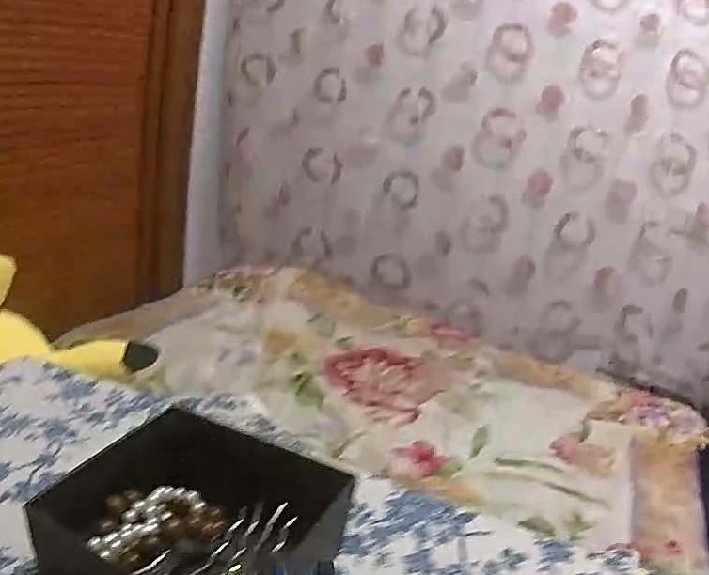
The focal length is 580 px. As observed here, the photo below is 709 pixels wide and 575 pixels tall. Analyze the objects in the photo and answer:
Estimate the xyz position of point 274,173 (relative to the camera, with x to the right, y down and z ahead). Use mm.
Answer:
(-313, -471, 2312)

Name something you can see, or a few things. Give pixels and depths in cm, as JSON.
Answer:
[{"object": "box", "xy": [100, 570], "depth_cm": 21.7}, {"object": "floral quilt", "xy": [395, 385], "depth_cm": 118.0}]

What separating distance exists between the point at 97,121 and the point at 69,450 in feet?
3.268

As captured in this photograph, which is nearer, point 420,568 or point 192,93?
point 420,568

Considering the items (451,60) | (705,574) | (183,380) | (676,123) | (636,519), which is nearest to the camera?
(705,574)

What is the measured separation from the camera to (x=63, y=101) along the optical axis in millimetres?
1045

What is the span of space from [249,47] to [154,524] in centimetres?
225.6

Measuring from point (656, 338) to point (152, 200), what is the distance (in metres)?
1.731

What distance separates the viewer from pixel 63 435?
1.273 ft

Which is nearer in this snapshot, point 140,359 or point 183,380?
point 140,359

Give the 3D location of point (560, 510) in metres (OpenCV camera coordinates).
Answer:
(0.342, 0.341, 0.844)

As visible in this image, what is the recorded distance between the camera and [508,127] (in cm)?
198.9

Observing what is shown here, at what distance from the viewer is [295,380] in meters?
1.119

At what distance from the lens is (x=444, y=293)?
2198 mm

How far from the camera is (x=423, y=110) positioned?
6.808ft

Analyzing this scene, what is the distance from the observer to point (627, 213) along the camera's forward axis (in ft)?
6.239

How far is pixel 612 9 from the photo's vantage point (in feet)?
5.760

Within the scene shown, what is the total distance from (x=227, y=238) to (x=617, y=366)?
1.660 m
